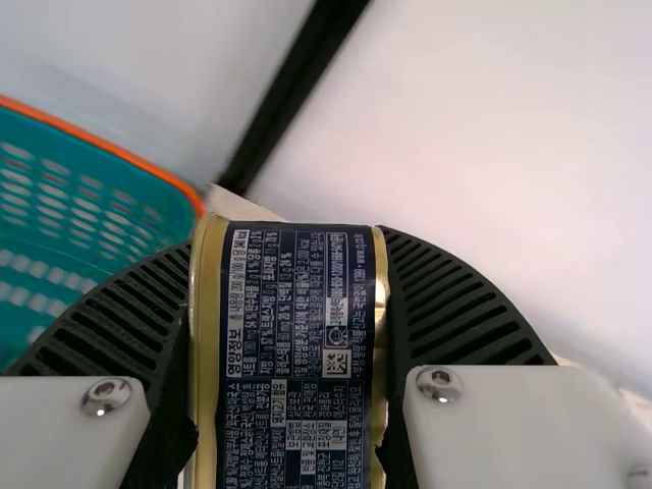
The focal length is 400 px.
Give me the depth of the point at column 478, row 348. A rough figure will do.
3 in
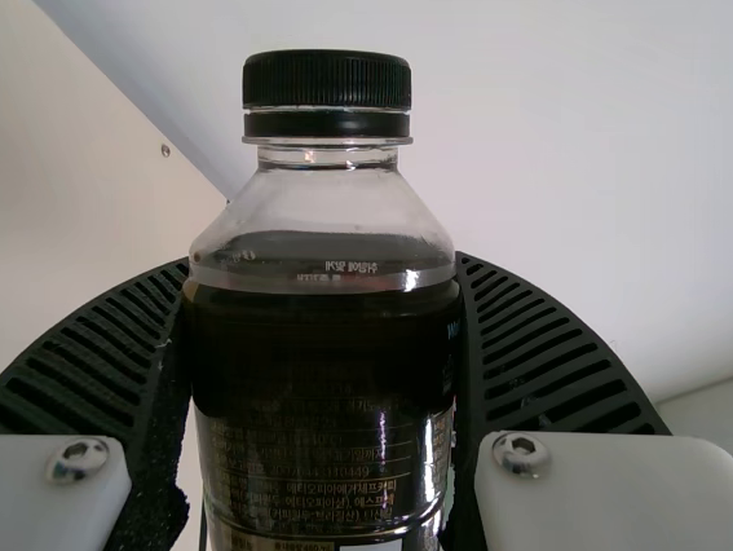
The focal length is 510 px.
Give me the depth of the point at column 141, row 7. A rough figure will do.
20 in
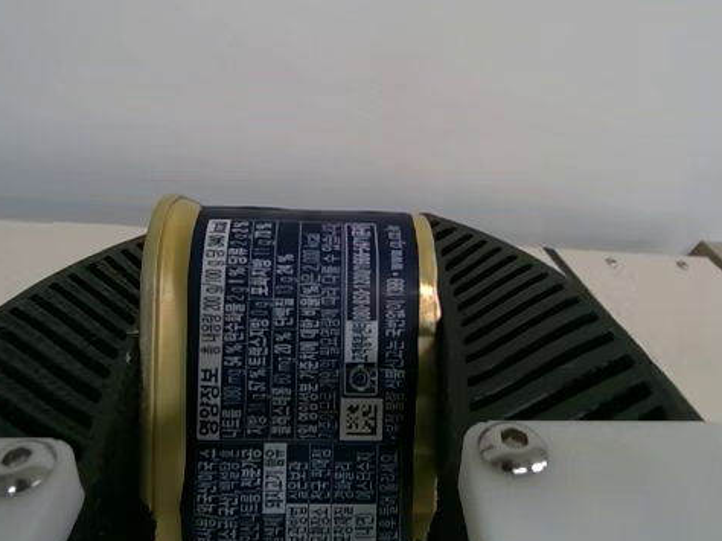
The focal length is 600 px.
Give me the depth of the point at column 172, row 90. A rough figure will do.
17 in
